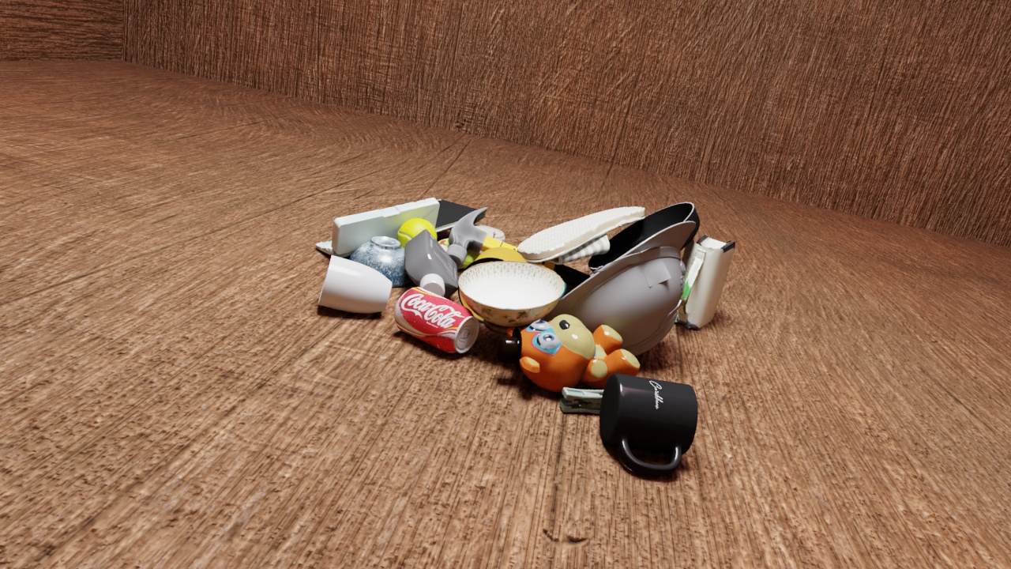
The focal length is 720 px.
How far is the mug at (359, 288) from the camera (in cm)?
103.0
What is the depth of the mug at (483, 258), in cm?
110.2
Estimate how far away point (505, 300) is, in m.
0.95
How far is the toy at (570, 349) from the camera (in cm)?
91.4
